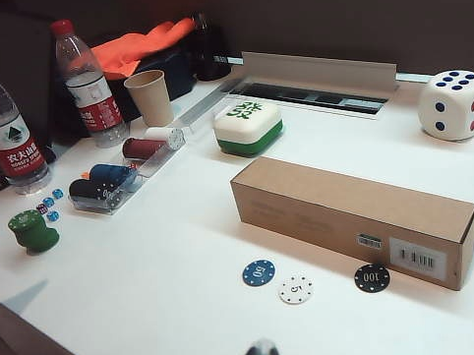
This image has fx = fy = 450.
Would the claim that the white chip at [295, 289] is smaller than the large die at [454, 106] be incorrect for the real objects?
no
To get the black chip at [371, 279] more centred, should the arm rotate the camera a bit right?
yes
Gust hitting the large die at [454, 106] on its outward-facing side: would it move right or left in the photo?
left
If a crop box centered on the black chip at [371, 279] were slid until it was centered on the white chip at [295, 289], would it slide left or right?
left
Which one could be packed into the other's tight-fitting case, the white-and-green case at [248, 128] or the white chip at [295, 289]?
the white chip
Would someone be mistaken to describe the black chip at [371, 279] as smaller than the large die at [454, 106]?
no
